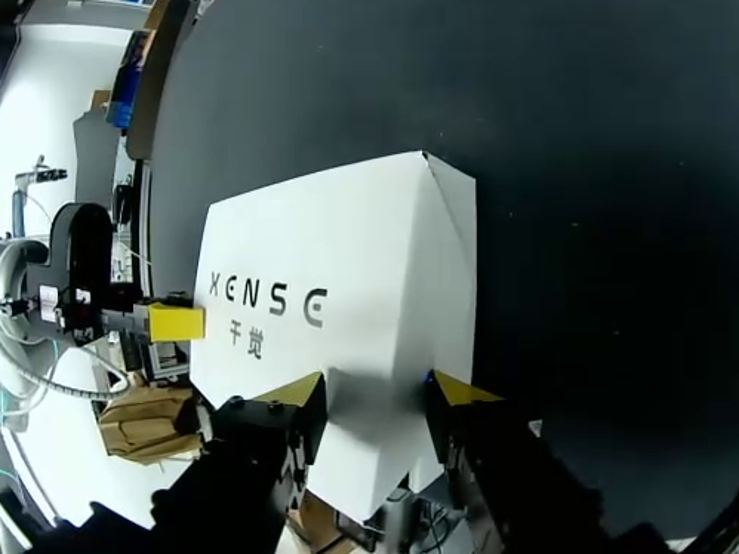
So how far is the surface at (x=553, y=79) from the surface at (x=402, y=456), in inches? 6.6 in
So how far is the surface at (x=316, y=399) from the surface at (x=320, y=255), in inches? 2.2 in
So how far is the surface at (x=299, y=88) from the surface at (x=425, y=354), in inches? 8.4 in
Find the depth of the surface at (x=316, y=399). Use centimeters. 9.9 cm
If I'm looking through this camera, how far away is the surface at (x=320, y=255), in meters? 0.125 m
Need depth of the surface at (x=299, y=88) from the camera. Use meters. 0.206 m
